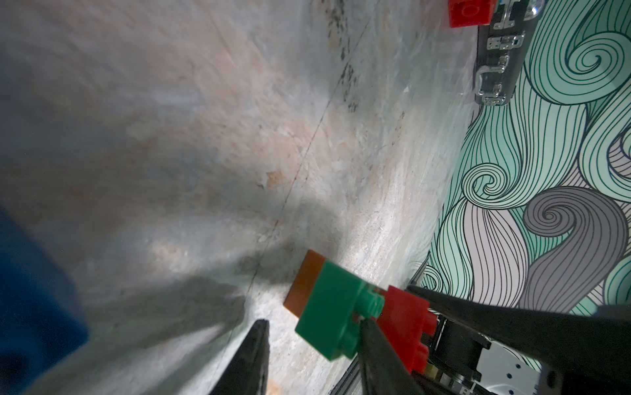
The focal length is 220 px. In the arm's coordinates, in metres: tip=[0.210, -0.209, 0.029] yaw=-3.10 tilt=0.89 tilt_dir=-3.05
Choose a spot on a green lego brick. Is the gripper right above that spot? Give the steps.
Green lego brick: at (345, 299)
Spot straight below the gripper: (311, 327)
Offset right in the picture ≈ 0.011 m
Offset up in the picture ≈ 0.014 m
Picture right, in the arm's axes = (cos(yaw), sin(yaw)) = (cos(-3.10), sin(-3.10)) = (-0.999, -0.042)
Picture up, in the arm's axes = (-sin(yaw), cos(yaw)) = (0.042, -0.999)
Move = offset right * picture right + offset up * picture up = 0.011 * (-0.999, -0.042) + 0.014 * (0.042, -0.999) = (-0.010, -0.014) m
Target = tip + move = (0.210, -0.209) + (-0.010, -0.014) = (0.200, -0.223) m
Length of the move = sqrt((-0.010)^2 + (-0.014)^2) = 0.017 m
Lined up (within 0.02 m)? 0.017 < 0.02, so yes
